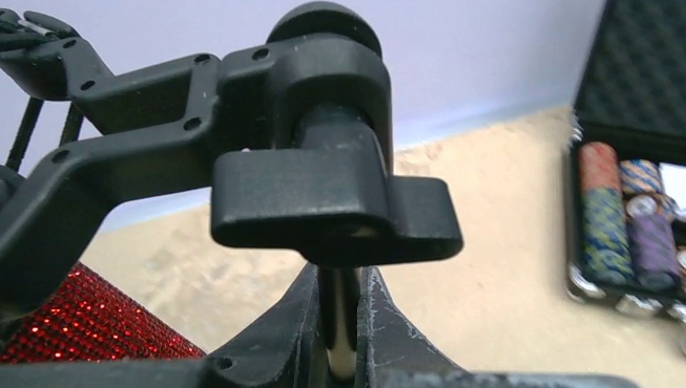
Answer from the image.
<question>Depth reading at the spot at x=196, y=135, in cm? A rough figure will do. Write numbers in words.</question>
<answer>eleven centimetres</answer>
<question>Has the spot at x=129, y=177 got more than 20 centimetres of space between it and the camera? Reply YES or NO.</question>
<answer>NO</answer>
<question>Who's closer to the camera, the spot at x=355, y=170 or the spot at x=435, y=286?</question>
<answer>the spot at x=355, y=170</answer>
